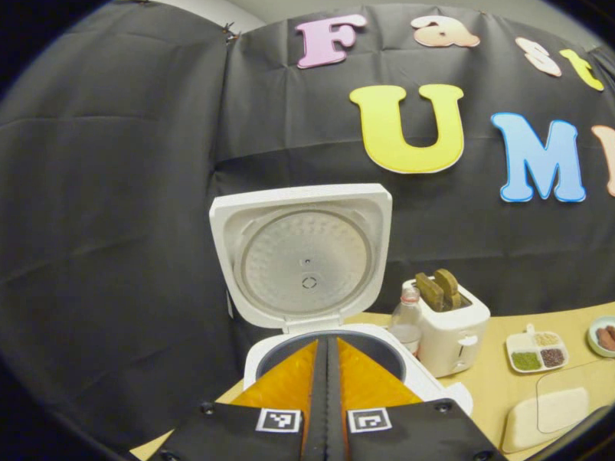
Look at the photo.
Query: The white toaster at (449,328): more than 20 inches from the lens or not?
Result: no
Query: The desk at (495,382): more than 6 inches from the lens or not?
Result: yes
Query: Pixel (439,237): more than 20 inches from the lens or not?
Result: yes
Query: The small bottle at (407,321): more than 10 inches from the lens or not?
Result: yes
Query: Pixel (304,160): more than 40 inches from the lens or not?
Result: no
Query: Pixel (233,85): more than 10 inches from the lens or not?
Result: yes
Query: Which is farther from the spot the photo was taken from, pixel (372,118) or pixel (301,216)? Tell me briefly.
Result: Pixel (372,118).
